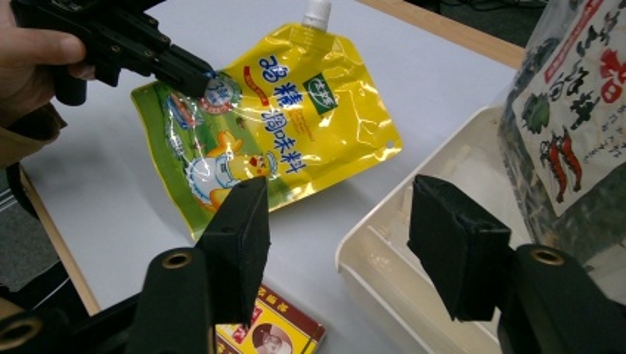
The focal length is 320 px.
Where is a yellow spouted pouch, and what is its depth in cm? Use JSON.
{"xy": [288, 121], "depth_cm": 27.5}
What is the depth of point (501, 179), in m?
0.308
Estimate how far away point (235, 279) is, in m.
0.072
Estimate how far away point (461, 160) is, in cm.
31.8
